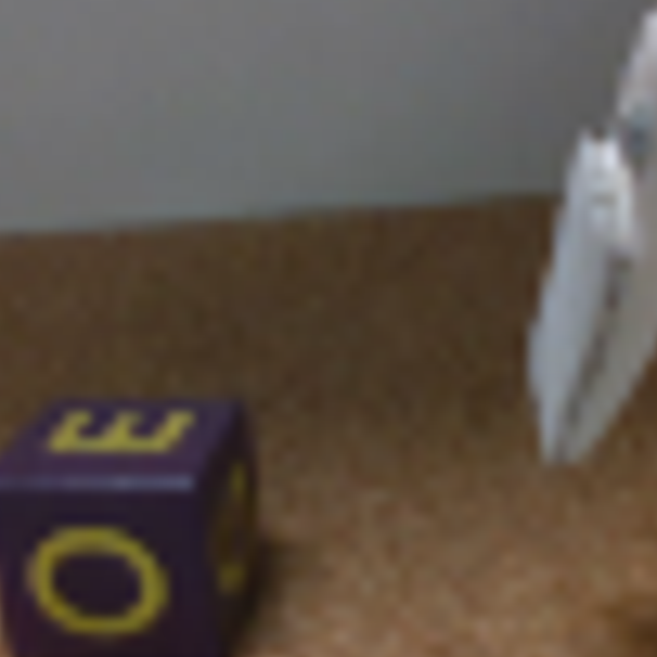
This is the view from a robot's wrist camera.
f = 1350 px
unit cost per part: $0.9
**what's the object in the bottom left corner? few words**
dark purple block with yellow letters

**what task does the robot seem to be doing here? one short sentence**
It seems to be picking up or placing a lettered block.

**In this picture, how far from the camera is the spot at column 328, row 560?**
Close to 0.241 metres.

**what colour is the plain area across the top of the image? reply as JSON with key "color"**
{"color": "grey"}

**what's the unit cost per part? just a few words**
$0.9 per part

